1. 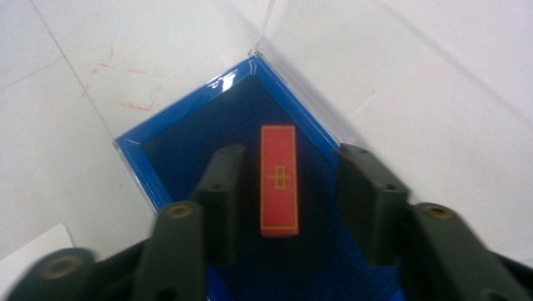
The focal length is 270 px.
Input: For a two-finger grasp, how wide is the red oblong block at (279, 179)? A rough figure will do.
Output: Roughly 12 mm.
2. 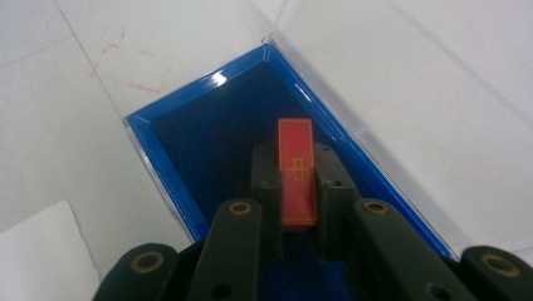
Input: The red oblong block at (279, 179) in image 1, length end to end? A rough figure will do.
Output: Roughly 40 mm.
